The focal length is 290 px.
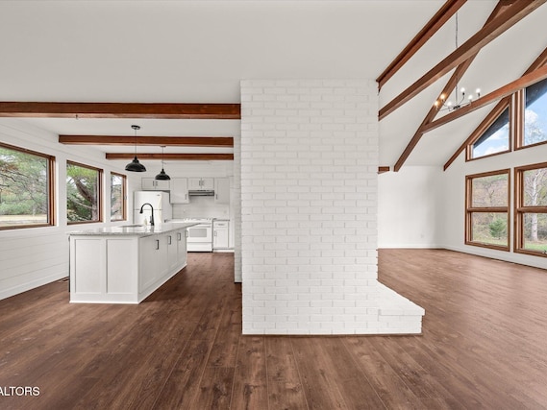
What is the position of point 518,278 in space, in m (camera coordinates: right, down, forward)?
(4.03, 1.22, 5.03)

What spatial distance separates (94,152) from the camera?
241 inches

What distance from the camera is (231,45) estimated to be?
7.62 feet

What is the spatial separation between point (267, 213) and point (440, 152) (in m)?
7.20

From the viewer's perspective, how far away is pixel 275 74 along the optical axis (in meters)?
2.76

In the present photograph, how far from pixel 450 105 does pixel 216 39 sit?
5.95 meters

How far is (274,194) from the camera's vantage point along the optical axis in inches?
113

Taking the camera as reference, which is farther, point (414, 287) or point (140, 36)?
point (414, 287)

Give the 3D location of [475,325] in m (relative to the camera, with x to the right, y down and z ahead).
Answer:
(2.03, 1.22, 3.05)

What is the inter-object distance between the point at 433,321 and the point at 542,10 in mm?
5015

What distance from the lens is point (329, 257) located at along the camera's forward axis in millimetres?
2871

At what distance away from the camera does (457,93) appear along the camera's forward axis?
19.4ft

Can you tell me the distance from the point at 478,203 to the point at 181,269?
745 cm

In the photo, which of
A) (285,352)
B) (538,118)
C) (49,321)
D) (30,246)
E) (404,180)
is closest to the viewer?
(285,352)

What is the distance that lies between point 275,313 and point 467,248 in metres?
7.11

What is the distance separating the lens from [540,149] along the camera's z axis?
599 centimetres

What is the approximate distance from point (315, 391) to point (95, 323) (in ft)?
7.82

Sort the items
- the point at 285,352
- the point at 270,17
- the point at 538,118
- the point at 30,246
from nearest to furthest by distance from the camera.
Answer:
the point at 270,17, the point at 285,352, the point at 30,246, the point at 538,118

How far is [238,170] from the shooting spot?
4737 millimetres

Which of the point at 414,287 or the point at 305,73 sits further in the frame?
the point at 414,287

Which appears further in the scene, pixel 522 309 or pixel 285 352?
pixel 522 309

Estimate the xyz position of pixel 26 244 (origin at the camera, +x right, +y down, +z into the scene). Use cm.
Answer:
(-373, 59, 426)

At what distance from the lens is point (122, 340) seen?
8.59 feet
